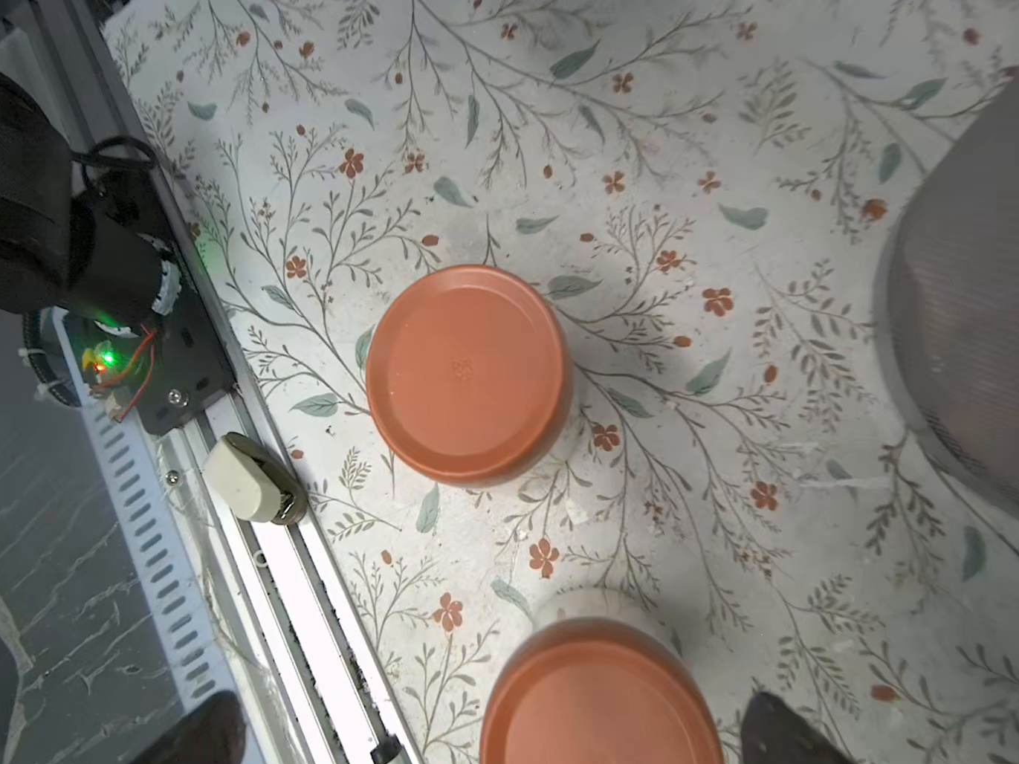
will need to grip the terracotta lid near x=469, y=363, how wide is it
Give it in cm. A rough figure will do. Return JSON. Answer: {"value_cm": 8}
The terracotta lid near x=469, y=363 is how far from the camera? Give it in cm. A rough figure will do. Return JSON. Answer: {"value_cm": 20}
